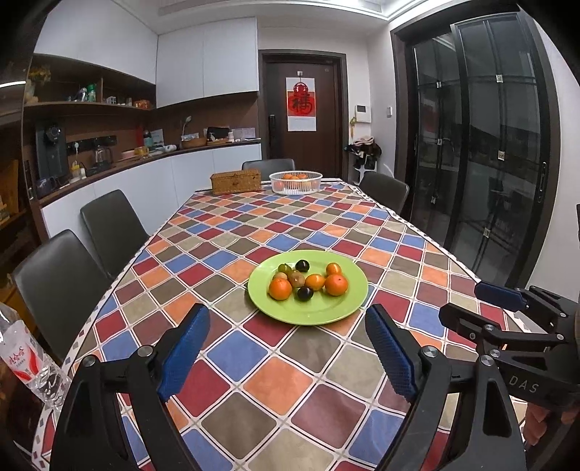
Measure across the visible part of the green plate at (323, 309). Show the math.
Actual size ≈ 21.7 cm
Edge pixels: (248, 287), (367, 287)
Size in the image = 367 − 248 = 119 px
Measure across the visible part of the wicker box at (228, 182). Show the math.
Actual size ≈ 25.0 cm
Edge pixels: (211, 184), (260, 179)
Size in the image = √((260 − 211)² + (184 − 179)²) = 49 px
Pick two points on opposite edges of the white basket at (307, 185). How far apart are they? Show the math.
Actual size ≈ 23.4 cm
Edge pixels: (271, 183), (320, 183)
Size in the image = 320 − 271 = 49 px
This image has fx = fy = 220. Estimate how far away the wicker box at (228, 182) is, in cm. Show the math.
Distance = focal length × actual size ÷ size in the image = 220 × 25.0 ÷ 49 = 112.2 cm
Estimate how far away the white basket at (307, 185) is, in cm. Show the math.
Distance = focal length × actual size ÷ size in the image = 220 × 23.4 ÷ 49 = 105.1 cm
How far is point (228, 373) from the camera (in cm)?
25.6
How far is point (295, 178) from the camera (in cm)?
108.4
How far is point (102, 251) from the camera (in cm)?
77.5
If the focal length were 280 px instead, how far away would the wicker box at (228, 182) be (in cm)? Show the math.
Distance = focal length × actual size ÷ size in the image = 280 × 25.0 ÷ 49 = 142.9 cm
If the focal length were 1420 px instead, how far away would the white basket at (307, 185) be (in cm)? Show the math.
Distance = focal length × actual size ÷ size in the image = 1420 × 23.4 ÷ 49 = 678.1 cm
